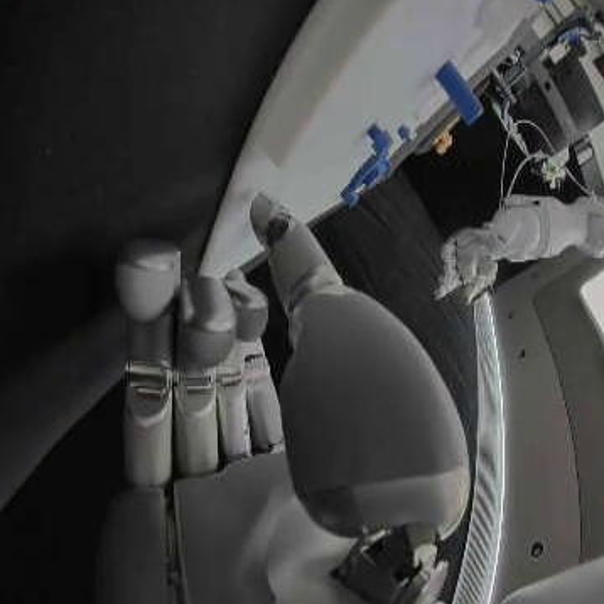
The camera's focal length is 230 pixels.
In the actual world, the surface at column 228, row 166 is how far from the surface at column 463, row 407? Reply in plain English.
The distance separating the surface at column 228, row 166 and the surface at column 463, row 407 is roughly 196.0 cm.
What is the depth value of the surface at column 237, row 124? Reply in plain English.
In camera coordinates, the surface at column 237, row 124 has a depth of 7.0 cm.
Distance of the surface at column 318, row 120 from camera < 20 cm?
Yes.
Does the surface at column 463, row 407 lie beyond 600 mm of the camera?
Yes.
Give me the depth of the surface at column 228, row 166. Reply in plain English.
The depth of the surface at column 228, row 166 is 8.7 cm.
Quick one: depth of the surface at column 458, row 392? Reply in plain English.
Seen from the camera, the surface at column 458, row 392 lies at a depth of 143.3 cm.
